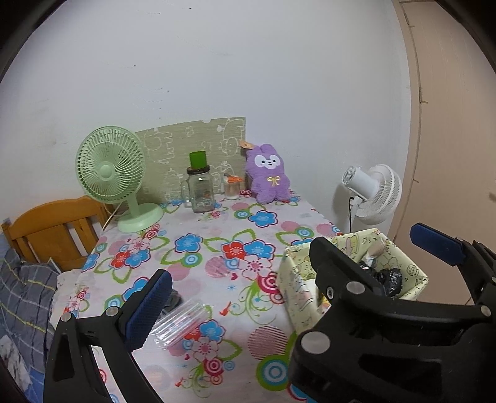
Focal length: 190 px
Give your best guess for how wide the purple plush @ [264, 162] is. Roughly 119 millimetres.
